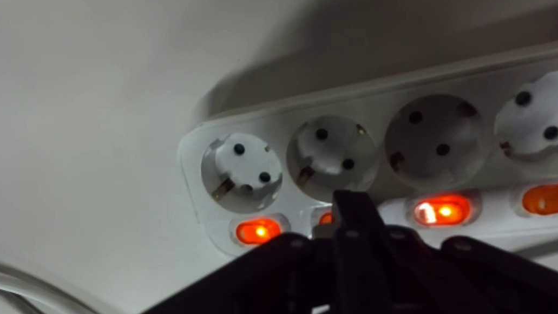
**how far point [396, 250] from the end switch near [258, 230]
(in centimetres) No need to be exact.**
9

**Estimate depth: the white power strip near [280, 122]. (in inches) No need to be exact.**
7

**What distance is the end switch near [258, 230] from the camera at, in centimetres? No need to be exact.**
19

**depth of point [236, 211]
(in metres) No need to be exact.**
0.19

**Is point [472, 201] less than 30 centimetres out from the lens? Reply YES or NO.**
YES

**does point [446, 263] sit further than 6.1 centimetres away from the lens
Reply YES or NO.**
YES

